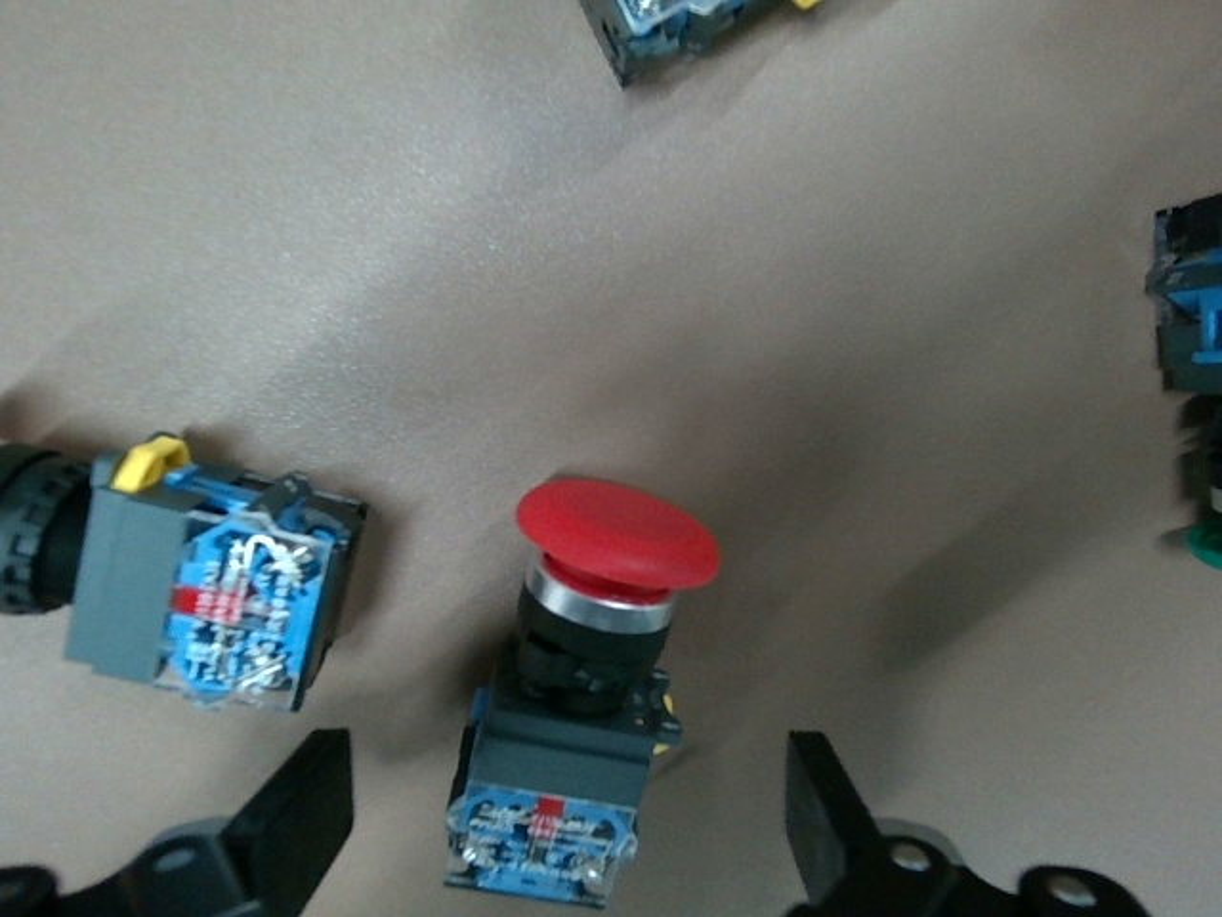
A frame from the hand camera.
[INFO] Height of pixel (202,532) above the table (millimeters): 27
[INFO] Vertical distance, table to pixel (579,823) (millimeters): 27
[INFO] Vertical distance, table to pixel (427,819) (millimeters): 0
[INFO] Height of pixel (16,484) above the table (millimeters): 23
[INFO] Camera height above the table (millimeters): 153
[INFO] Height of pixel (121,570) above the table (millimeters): 29
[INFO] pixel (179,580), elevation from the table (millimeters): 28
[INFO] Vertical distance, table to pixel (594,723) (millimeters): 26
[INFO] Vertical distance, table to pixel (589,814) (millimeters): 27
